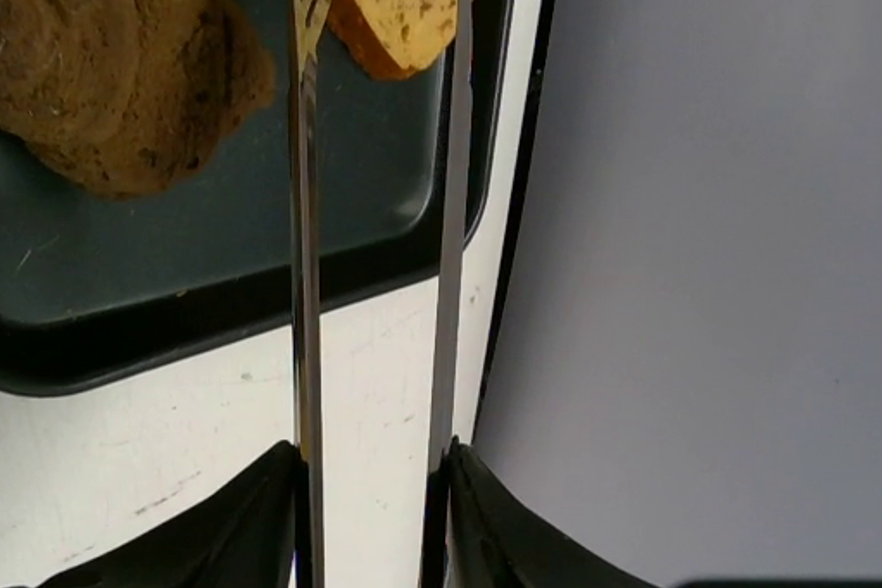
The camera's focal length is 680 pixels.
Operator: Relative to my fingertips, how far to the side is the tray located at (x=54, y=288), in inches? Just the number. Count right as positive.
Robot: -4.3
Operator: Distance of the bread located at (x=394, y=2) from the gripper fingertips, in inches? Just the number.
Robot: 7.0
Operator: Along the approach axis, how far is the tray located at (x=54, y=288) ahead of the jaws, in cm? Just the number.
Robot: 8.1
